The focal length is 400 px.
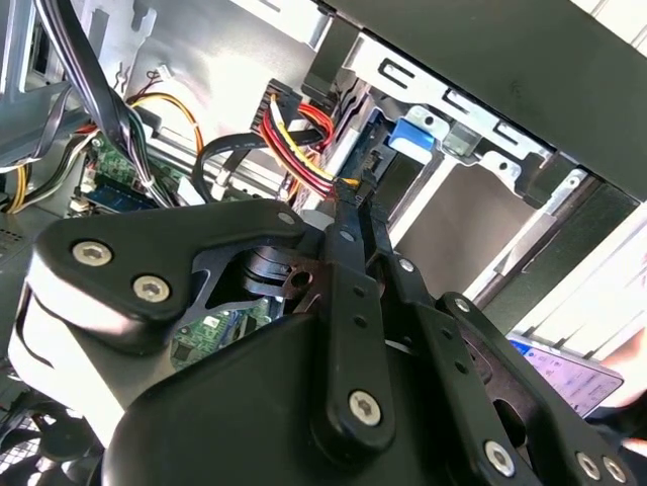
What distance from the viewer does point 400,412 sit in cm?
7.5

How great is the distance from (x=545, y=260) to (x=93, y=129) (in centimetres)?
28.4

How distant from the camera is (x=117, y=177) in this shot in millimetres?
313

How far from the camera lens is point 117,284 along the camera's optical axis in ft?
0.222

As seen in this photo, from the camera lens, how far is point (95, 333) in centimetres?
6.7

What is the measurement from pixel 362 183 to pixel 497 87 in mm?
58

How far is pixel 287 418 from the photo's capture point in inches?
2.54

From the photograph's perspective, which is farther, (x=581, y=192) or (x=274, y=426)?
(x=581, y=192)

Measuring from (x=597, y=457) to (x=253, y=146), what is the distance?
17.3cm

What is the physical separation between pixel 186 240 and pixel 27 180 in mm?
291

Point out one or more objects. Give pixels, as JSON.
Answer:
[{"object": "red-and-yellow disk wire", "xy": [284, 146]}]

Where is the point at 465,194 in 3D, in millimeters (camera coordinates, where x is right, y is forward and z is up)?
(92, 256, 29)

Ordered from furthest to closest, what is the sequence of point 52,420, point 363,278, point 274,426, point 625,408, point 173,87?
point 625,408 > point 52,420 > point 173,87 > point 363,278 > point 274,426

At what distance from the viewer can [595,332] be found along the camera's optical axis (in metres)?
0.404

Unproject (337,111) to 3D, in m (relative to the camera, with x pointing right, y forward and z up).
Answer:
(0.009, 0.235, 0.076)

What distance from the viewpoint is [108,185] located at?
31.0 cm

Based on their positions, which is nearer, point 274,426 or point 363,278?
point 274,426

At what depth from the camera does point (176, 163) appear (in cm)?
31.5
